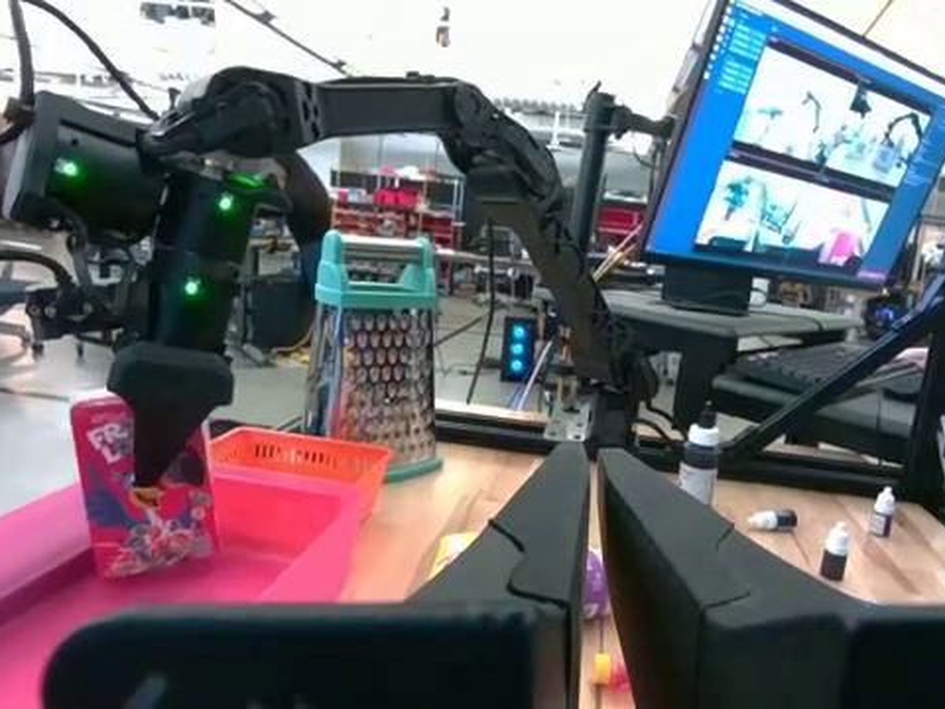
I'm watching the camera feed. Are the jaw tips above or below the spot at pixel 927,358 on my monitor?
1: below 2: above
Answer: 1: below
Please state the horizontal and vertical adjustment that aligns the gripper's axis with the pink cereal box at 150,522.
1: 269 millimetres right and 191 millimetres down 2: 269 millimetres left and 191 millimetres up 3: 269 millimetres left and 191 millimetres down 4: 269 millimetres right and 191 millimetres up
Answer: 3: 269 millimetres left and 191 millimetres down
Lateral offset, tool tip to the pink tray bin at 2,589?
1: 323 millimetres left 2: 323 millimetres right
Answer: 1: 323 millimetres left
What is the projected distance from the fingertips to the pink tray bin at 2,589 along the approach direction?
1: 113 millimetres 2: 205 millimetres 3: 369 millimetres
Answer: 2: 205 millimetres
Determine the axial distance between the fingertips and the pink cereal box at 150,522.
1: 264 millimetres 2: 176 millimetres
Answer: 1: 264 millimetres
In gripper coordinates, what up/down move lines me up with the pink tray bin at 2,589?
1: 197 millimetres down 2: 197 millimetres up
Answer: 1: 197 millimetres down
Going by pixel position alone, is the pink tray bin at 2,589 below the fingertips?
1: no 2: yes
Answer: 2: yes
